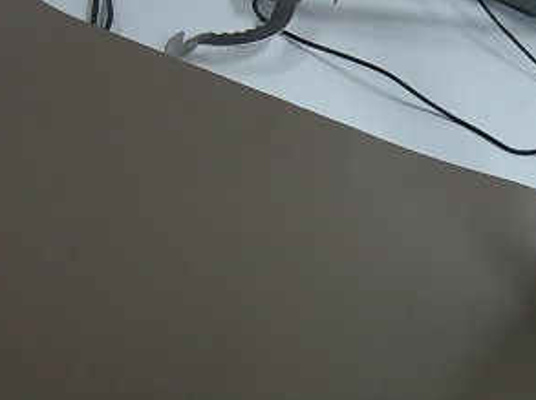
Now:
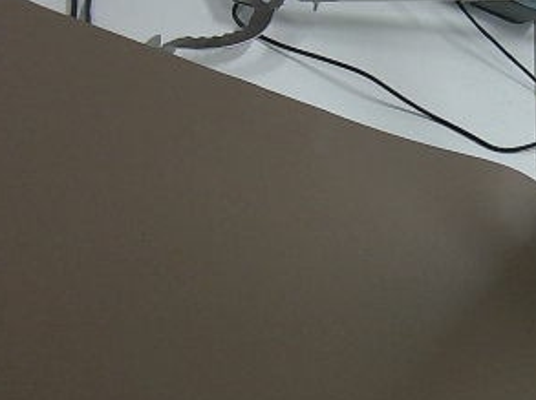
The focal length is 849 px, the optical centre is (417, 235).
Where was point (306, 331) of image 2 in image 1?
[345, 365]
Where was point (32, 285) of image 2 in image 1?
[79, 321]
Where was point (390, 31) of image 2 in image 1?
[409, 25]
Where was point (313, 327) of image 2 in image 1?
[352, 362]
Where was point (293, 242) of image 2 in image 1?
[330, 271]
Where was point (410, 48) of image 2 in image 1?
[429, 43]
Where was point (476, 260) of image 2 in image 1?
[507, 288]
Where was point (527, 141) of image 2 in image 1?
out of view
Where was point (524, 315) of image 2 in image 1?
out of view
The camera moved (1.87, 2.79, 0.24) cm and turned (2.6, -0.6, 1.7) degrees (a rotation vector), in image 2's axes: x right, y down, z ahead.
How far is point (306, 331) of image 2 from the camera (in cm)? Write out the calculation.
Match in image 1: (345, 365)
Lens distortion: small
With the camera's turn undone = (345, 365) rotated by (-2.6, 0.6, -1.7) degrees = (358, 407)
Parallax in y = 407 - 331 = 76 px
Pixels from centre = 407 - 235 = 172 px
Depth = (focal length · move down - pixels from centre · move ahead) / parallax = (849 · 2.79 - 172 · 0.24) / 76 = (2368.71 - 41.28) / 76 = 2327.43 / 76 = 30.6 cm
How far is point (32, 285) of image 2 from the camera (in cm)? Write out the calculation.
Match in image 1: (79, 321)
Lens distortion: small
With the camera's turn undone = (79, 321) rotated by (-2.6, 0.6, -1.7) degrees = (91, 370)
Parallax in y = 370 - 285 = 85 px
Pixels from centre = 370 - 235 = 135 px
Depth = (focal length · move down - pixels from centre · move ahead) / parallax = (849 · 2.79 - 135 · 0.24) / 85 = (2368.71 - 32.4) / 85 = 2336.31 / 85 = 27.5 cm
